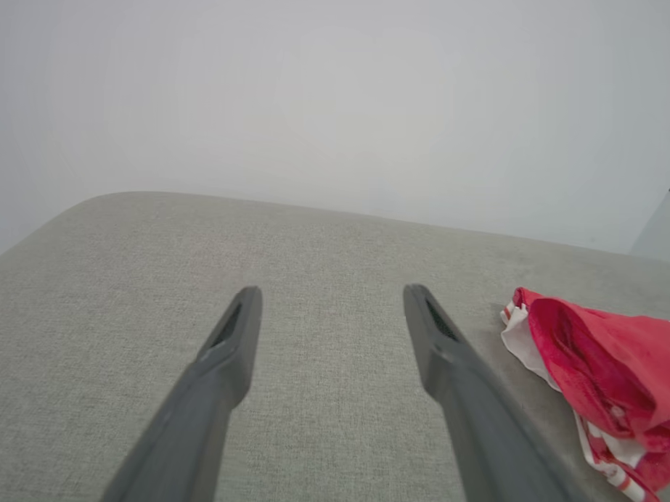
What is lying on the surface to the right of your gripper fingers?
A crumpled red and white cloth is lying on the surface to the right of my gripper fingers.

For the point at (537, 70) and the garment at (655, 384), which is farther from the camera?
The point at (537, 70)

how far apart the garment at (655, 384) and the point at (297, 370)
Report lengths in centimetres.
Approximately 21.8 centimetres

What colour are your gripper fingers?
My gripper fingers are dark grey.

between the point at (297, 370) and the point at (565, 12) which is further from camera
The point at (565, 12)

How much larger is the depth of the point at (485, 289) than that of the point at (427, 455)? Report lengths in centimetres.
Approximately 12.6 centimetres

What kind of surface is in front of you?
It is a flat, grey surface with a fine, fabric-like texture.

